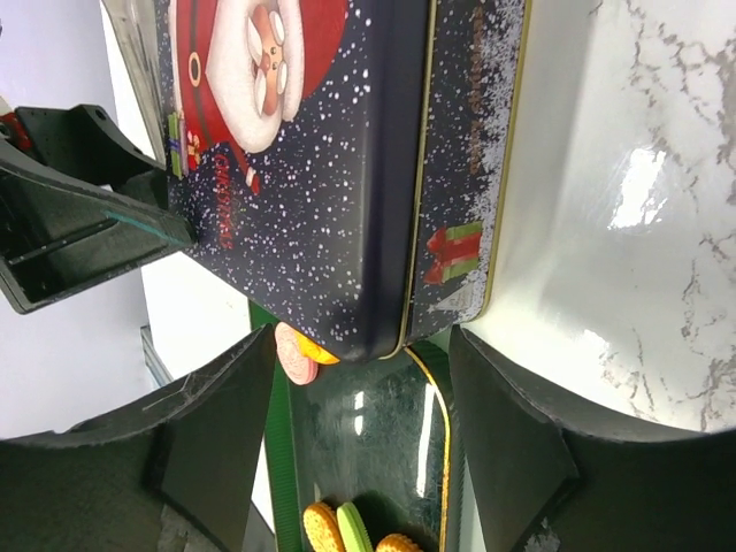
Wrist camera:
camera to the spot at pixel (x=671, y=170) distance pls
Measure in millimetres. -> 119
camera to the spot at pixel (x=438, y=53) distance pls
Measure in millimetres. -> 113
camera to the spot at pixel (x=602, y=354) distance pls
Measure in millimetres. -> 145
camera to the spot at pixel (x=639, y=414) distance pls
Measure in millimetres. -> 140
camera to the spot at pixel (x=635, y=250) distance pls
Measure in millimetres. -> 131
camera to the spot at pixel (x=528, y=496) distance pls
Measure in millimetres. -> 79
